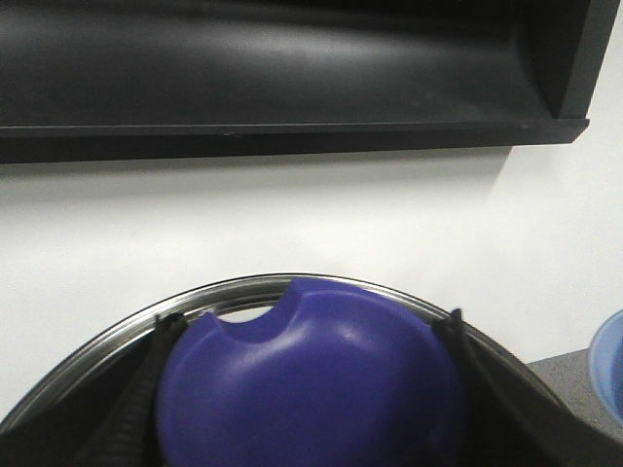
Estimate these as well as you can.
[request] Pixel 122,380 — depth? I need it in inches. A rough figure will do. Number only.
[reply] 3
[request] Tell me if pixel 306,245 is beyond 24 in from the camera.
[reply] No
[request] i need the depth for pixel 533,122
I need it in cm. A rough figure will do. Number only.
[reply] 41
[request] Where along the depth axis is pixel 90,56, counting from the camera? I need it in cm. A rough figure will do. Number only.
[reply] 28
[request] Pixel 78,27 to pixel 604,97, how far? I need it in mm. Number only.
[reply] 501
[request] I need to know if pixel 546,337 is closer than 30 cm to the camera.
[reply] No
